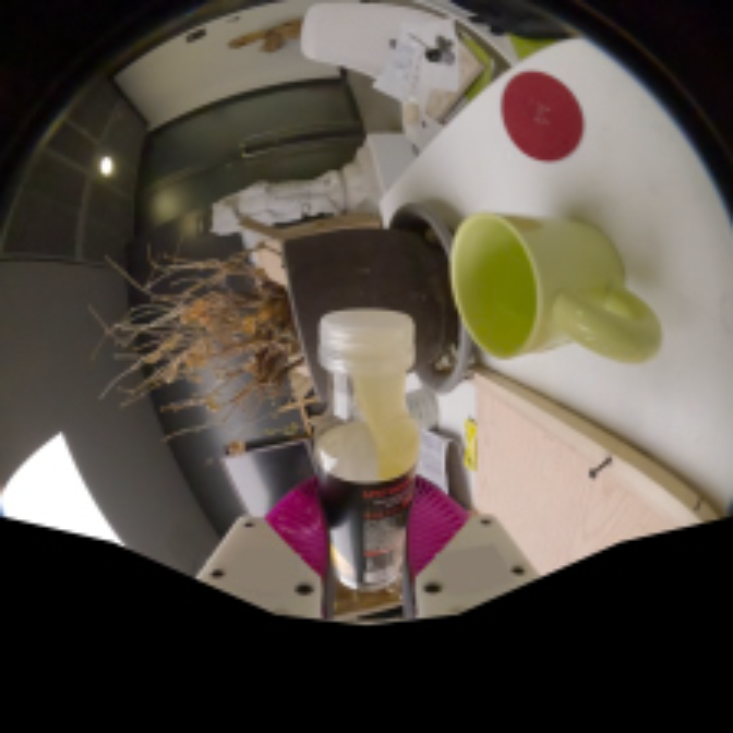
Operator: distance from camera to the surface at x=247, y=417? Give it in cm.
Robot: 240.1 centimetres
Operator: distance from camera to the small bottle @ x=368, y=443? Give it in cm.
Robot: 10.2 centimetres
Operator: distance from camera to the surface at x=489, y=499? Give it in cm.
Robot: 37.1 centimetres
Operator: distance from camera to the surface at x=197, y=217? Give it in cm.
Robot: 217.5 centimetres
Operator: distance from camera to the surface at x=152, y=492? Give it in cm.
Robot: 178.3 centimetres
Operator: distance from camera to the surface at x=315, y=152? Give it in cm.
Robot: 228.4 centimetres
